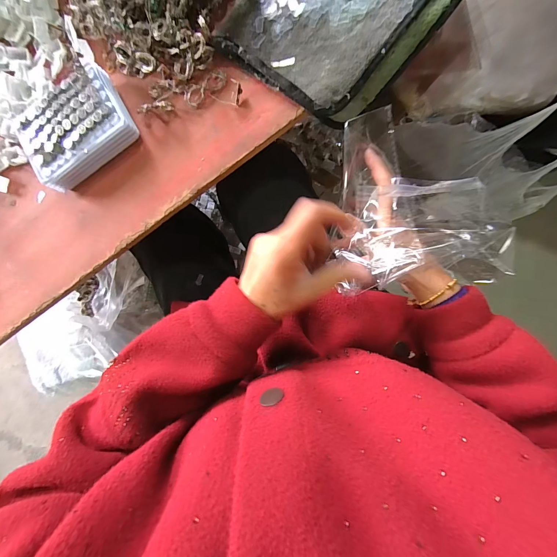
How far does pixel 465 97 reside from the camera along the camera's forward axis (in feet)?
2.297

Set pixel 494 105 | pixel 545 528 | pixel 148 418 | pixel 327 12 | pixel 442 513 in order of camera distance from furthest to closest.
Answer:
pixel 494 105 > pixel 327 12 > pixel 148 418 > pixel 442 513 > pixel 545 528

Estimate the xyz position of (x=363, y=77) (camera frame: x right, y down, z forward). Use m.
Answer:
(0.088, -0.207, 0.299)

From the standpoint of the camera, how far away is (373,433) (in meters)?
0.207

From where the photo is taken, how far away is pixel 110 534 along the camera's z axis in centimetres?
16.7

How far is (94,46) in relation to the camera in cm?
35.7

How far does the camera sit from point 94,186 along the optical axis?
36.7 centimetres

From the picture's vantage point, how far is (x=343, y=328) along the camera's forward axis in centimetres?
35.3

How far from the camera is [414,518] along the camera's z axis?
0.155 metres

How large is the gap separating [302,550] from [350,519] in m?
0.037

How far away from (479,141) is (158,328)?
0.574 m

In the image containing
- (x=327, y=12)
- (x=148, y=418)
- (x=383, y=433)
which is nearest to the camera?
(x=383, y=433)

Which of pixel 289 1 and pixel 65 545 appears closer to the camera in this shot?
pixel 65 545

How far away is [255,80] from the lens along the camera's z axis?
0.326 meters

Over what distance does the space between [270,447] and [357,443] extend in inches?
2.40

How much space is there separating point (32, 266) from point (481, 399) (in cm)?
54.3

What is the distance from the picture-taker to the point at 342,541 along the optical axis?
5.65 inches

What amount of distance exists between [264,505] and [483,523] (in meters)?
0.115

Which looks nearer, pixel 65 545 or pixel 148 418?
pixel 65 545

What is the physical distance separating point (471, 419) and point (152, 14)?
48.7cm

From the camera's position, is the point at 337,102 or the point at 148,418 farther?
the point at 337,102

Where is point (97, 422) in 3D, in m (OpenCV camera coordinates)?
(-0.157, 0.125, 0.251)

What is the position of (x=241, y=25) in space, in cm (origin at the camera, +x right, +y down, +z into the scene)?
(-4.1, -28.0, 32.1)
